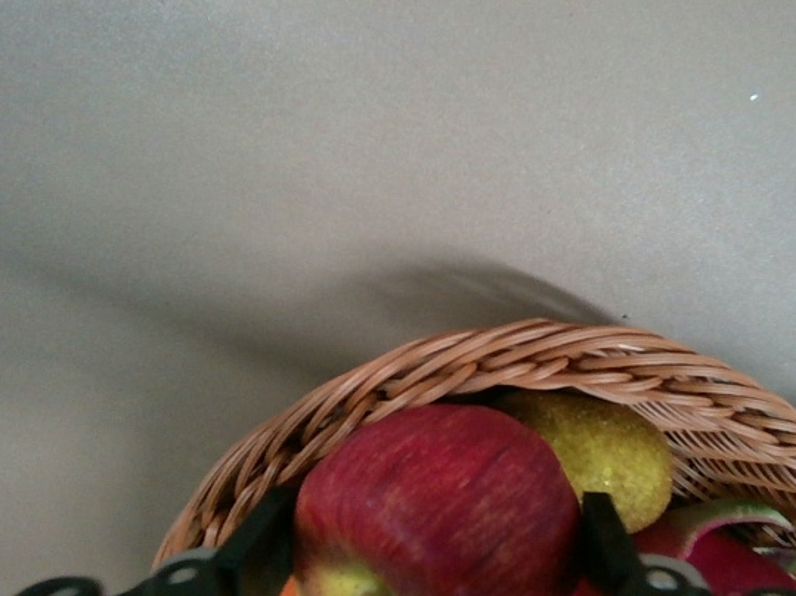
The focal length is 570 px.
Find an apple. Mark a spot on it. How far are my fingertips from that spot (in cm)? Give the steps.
Where the fingertips would meet: at (439, 532), depth ≈ 16.4 cm
Apple: at (436, 522), depth ≈ 11.9 cm
Ahead = object depth - fingertip depth = 11.9 - 16.4 = -4.5 cm
Right of the fingertips ≈ 0.2 cm
Down from the fingertips ≈ -1.9 cm
Total distance = √(ahead² + right² + down²) = √((-4.5)² + 0.2² + (-1.9)²) = 4.9 cm
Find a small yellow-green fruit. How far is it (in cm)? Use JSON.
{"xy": [610, 450], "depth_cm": 17.2}
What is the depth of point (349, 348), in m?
0.218
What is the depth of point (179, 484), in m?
0.226
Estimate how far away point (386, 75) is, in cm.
19.1
